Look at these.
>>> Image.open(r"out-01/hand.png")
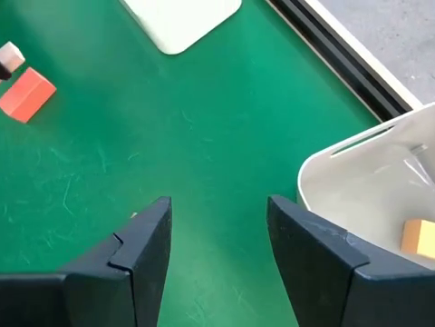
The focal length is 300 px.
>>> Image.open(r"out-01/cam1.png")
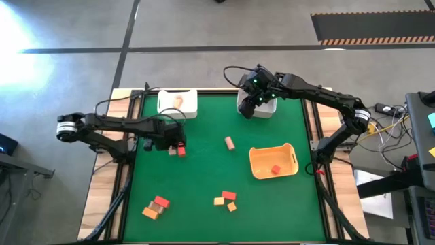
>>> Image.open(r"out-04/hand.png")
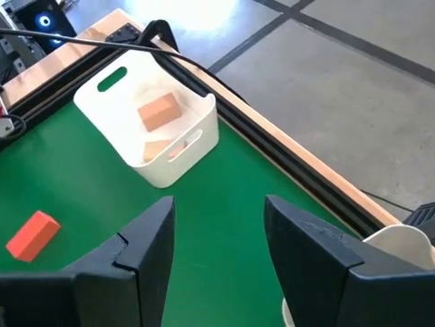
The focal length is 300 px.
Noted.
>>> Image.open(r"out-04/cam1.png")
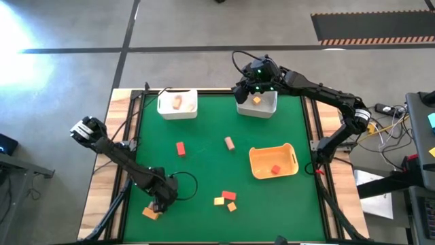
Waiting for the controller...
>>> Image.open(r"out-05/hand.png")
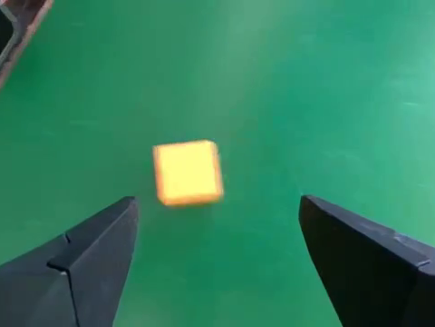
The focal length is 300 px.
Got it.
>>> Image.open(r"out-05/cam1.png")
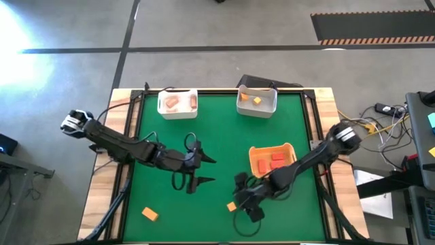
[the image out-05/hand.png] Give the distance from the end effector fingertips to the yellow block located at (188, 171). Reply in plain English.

The yellow block located at (188, 171) is 1.9 in away.

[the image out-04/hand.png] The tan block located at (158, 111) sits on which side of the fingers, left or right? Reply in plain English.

Left, as far as I can tell.

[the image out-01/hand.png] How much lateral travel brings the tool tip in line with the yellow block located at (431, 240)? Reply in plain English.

Close to 7.2 in right.

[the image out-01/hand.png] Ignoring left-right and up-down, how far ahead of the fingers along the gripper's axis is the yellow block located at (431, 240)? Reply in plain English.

The yellow block located at (431, 240) is 4.3 in ahead.

